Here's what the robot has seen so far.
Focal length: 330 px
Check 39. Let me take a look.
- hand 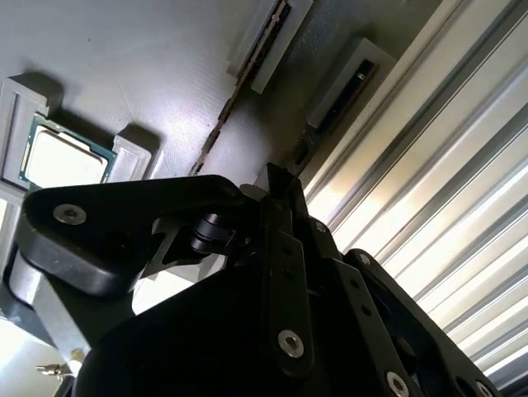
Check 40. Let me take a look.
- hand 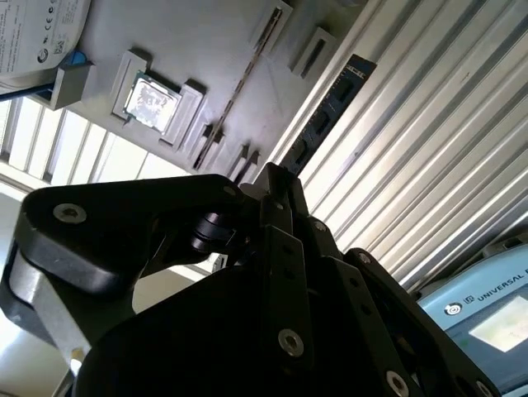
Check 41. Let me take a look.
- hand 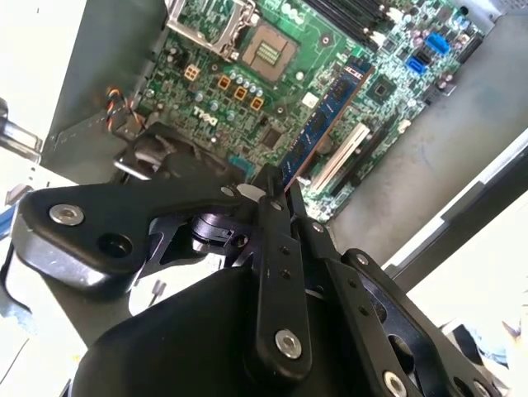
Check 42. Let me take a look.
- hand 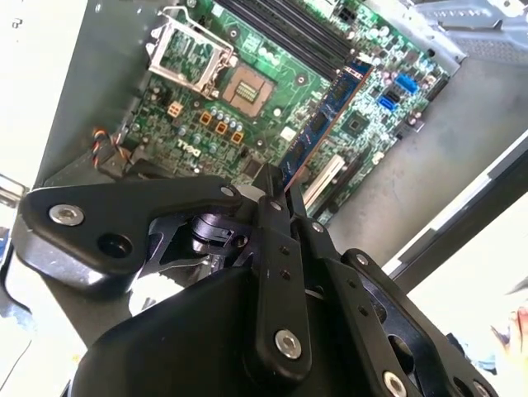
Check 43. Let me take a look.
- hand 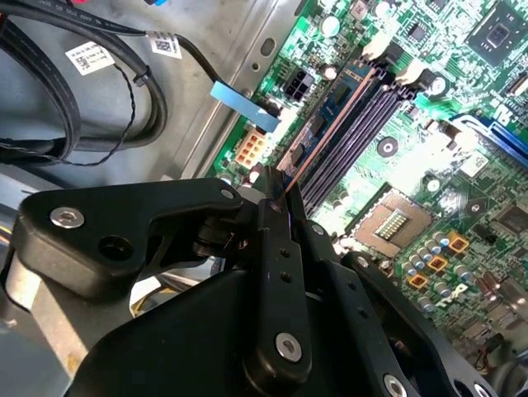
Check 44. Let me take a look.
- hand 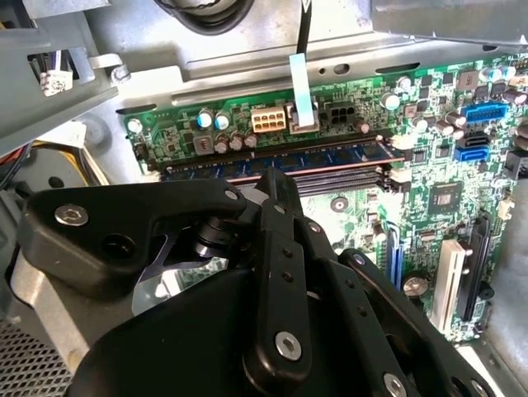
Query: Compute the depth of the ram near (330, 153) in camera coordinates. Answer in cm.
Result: 18 cm
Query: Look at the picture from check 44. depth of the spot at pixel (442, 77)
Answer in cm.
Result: 18 cm
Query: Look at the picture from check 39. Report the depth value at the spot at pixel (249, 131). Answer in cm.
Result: 15 cm
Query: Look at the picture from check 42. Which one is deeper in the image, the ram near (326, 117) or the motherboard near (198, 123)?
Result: the motherboard
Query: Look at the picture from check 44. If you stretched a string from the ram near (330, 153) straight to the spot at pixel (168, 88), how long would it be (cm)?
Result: 10 cm
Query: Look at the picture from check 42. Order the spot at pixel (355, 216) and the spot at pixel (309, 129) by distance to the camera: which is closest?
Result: the spot at pixel (309, 129)
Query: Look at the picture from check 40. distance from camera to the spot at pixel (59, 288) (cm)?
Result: 7 cm
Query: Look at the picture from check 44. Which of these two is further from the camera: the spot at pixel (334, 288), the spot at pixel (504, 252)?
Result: the spot at pixel (504, 252)
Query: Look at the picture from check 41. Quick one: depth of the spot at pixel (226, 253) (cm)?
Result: 11 cm
